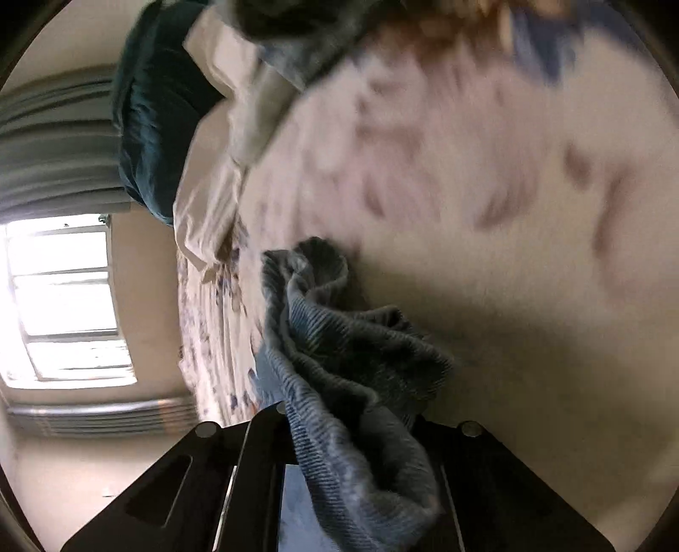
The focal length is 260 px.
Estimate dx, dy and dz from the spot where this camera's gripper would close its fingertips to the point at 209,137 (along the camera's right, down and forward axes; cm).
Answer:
(-20.4, -27.3, 20.0)

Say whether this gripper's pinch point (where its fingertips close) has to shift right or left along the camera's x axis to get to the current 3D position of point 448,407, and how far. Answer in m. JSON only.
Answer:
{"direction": "right", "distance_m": 0.046}

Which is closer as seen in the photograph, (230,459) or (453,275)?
(230,459)

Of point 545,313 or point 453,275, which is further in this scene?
point 453,275

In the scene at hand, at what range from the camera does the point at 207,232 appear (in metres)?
0.332

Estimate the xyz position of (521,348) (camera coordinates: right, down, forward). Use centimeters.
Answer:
(6.5, 2.2, 7.4)

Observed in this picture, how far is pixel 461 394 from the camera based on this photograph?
9.2 centimetres

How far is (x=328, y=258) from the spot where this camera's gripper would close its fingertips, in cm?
5.6

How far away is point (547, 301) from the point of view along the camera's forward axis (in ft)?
0.213

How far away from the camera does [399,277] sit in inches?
4.63

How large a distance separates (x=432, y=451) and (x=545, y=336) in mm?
53

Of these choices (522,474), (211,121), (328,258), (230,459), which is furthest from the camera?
(211,121)

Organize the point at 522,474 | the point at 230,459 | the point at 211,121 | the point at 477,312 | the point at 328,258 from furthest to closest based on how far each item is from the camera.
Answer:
the point at 211,121
the point at 328,258
the point at 477,312
the point at 230,459
the point at 522,474

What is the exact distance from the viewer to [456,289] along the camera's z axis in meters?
0.095

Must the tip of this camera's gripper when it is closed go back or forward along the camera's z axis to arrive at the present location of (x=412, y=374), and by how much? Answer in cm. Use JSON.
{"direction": "back", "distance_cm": 3.8}

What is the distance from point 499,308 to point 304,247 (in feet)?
0.355

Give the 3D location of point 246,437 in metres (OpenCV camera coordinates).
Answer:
(-0.027, 0.045, 0.066)

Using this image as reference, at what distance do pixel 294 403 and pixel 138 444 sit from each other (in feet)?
7.957

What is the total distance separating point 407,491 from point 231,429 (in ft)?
0.193

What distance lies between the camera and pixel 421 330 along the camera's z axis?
0.109 metres

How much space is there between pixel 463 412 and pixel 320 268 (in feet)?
0.339

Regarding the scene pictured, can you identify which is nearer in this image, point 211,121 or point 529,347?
point 529,347

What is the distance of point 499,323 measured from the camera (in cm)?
8.1

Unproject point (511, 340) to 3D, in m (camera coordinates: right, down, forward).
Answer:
(0.062, 0.019, 0.077)

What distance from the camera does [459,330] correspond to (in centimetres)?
9.4

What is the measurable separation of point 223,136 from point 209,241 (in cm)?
17.1

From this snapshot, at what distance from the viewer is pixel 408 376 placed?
0.299 ft
